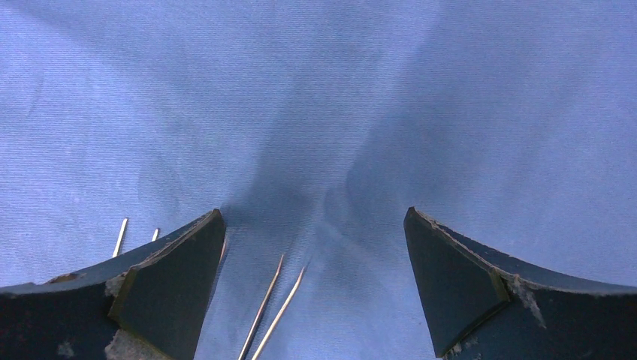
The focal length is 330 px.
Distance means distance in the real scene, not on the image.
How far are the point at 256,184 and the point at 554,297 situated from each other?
0.120m

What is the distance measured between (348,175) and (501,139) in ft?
0.253

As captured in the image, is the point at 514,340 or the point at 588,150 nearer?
the point at 514,340

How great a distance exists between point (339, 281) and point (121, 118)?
128 mm

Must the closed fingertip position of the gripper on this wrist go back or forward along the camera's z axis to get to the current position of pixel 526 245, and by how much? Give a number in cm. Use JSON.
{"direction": "forward", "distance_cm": 2.1}

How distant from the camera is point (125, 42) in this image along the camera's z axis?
0.136 metres

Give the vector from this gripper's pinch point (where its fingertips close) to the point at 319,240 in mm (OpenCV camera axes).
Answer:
(3, 13, 11)

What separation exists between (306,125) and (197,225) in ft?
0.211

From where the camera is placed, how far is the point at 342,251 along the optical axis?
163 mm

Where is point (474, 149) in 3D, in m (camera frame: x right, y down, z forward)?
(0.077, -0.015, 0.157)

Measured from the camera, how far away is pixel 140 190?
0.149 metres

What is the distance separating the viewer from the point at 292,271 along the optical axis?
0.534 feet

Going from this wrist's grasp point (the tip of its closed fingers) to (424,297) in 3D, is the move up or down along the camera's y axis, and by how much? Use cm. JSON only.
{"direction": "down", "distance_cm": 2.8}

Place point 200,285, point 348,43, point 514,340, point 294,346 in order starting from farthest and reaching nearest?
point 294,346
point 348,43
point 200,285
point 514,340

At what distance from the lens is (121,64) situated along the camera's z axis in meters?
0.137

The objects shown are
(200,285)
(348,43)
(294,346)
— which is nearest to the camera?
(200,285)

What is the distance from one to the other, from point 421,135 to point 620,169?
0.108m

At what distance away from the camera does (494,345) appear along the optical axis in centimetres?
7.5

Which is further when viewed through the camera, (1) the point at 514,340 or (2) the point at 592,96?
(2) the point at 592,96

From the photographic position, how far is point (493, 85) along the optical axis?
15.2cm

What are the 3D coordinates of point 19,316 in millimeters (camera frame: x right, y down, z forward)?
(-45, 20, 49)

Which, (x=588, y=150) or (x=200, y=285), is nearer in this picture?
(x=200, y=285)

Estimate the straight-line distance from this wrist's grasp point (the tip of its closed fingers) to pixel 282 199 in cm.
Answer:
1.8

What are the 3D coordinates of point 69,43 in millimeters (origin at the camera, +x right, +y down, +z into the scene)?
(-103, -58, 134)

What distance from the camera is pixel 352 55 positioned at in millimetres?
144

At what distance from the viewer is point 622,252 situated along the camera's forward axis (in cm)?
17.6

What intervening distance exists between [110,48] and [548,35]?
19.5 cm
